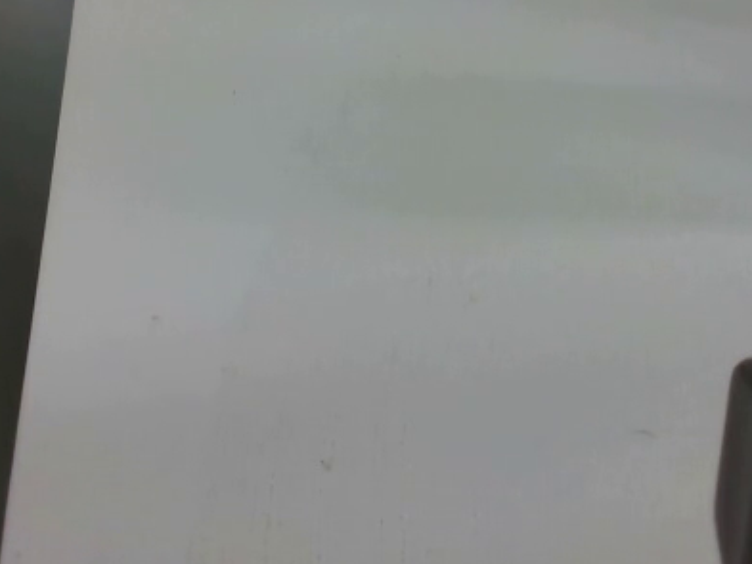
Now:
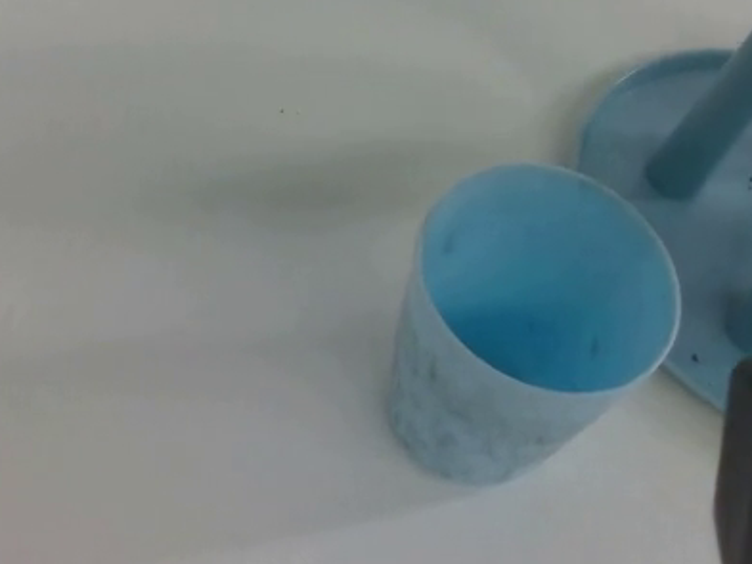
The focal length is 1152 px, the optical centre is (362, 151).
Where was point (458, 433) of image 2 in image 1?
out of view
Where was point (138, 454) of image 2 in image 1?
[590, 154]
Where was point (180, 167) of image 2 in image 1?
out of view
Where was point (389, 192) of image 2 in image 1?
out of view
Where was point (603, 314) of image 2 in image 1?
out of view
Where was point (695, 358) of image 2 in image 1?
out of view
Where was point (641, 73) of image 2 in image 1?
out of view
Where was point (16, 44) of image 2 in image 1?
out of view
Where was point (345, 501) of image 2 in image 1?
out of view
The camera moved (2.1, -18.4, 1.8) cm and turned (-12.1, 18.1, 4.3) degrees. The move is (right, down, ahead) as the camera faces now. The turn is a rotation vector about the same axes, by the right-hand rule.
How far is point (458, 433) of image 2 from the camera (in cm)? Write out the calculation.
In image 1: out of view, so can't triangulate
Estimated depth ≈ 35.2 cm
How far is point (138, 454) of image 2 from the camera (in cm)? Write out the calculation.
In image 1: (590, 154)
Lens distortion: small
With the camera's turn undone = (590, 154) rotated by (12.1, -18.1, -4.3) degrees = (213, -97)
Disparity in y = -97 − 454 = -551 px
Pixels from centre = -97 − 151 = -248 px
Depth = (focal length × move down − pixels from centre × move ahead) ÷ disparity = (1152 × (-18.4) − (-248) × 1.8) ÷ (-551) = (-21196.8 − (-446.4)) ÷ (-551) = -20750.4 ÷ (-551) = 37.7 cm
